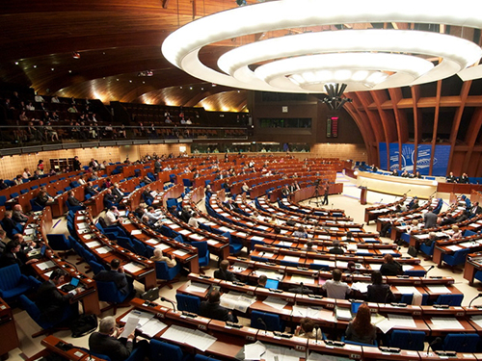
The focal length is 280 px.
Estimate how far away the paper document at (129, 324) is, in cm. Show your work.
Endpoints: (135, 315), (126, 337)
Real size ≈ 34.8 cm
Size in the image = √((135 - 126)² + (337 - 315)²) = 24 px
Distance = focal length · real size / size in the image = 280 · 34.8 / 24 = 406.0 cm
